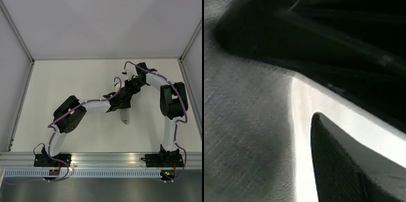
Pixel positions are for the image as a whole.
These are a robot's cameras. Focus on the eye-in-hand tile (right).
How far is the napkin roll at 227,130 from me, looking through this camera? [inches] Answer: 5.2
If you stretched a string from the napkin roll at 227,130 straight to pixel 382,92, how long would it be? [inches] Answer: 2.4
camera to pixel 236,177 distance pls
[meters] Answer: 0.138
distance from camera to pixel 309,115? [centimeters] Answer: 17.2
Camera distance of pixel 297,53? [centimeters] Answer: 10.2
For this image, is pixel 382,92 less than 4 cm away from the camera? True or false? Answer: false
